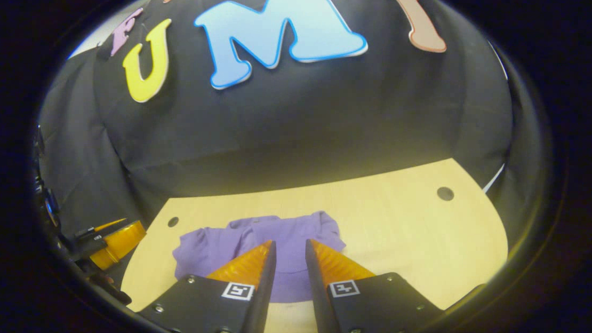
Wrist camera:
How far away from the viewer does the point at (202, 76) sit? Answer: 31.7 cm
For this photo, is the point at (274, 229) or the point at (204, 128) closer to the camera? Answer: the point at (274, 229)
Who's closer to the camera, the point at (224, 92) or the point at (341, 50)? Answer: the point at (341, 50)
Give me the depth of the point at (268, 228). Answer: 35.0 cm
